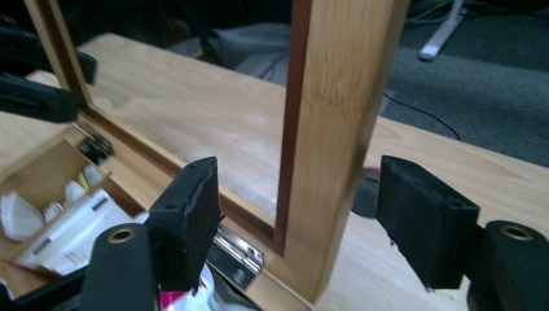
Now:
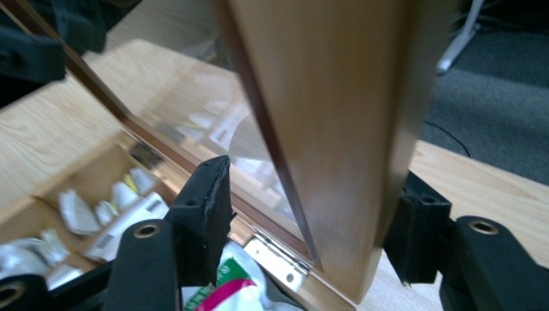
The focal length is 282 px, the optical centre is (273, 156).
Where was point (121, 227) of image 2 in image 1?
[60, 229]
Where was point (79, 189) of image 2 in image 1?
[22, 191]
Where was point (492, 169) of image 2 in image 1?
[474, 147]
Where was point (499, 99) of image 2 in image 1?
[488, 83]
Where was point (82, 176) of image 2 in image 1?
[25, 176]
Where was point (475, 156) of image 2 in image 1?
[466, 141]
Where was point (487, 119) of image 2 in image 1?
[477, 104]
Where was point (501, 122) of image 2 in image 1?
[491, 106]
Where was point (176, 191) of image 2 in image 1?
[122, 186]
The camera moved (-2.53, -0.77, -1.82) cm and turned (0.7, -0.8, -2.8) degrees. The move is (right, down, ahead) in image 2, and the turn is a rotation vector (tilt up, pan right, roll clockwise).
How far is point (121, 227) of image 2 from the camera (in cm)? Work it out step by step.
Match in image 1: (60, 229)
Lens distortion: small
Without the rotation = (60, 229) rotated by (-0.7, 0.8, 2.8) degrees = (62, 222)
Shift in x = 62 − 121 = -59 px
Pixels from centre = 62 − 273 = -211 px
Depth = (focal length × move right − pixels from centre × move ahead) / shift = (282 × (-2.53) − (-211) × (-1.82)) / (-59) = (-713.46 − 384.02) / (-59) = -1097.48 / (-59) = 18.6 cm
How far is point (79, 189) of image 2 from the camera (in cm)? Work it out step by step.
Match in image 1: (22, 191)
Lens distortion: small
Without the rotation = (22, 191) rotated by (-0.7, 0.8, 2.8) degrees = (27, 182)
Shift in x = 27 − 79 = -52 px
Pixels from centre = 27 − 273 = -246 px
Depth = (focal length × move right − pixels from centre × move ahead) / shift = (282 × (-2.53) − (-246) × (-1.82)) / (-52) = (-713.46 − 447.72) / (-52) = -1161.18 / (-52) = 22.3 cm
